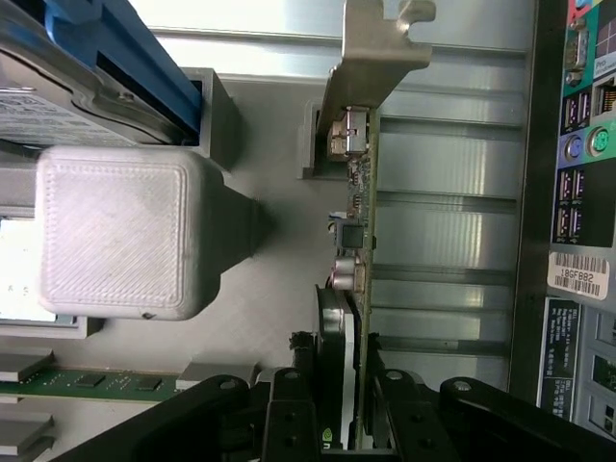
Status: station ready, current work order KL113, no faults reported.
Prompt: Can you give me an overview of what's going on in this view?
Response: A black gripper is holding a computer expansion card upright by its edges, with the metal bracket at the far end. Around it are a grey surface, a ribbed metal panel and various other pieces of computer hardware.

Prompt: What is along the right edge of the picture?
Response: A computer's panel of connection ports

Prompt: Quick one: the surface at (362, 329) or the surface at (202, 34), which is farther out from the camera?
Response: the surface at (202, 34)

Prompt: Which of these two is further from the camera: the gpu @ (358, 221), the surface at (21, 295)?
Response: the surface at (21, 295)

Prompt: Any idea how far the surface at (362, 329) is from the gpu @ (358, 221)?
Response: approx. 1.4 inches

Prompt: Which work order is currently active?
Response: The current work order is KL113.

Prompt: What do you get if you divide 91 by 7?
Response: Dividing 91 by 7 gives 13.

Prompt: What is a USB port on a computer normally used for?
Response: Plugging in devices to transfer data or power

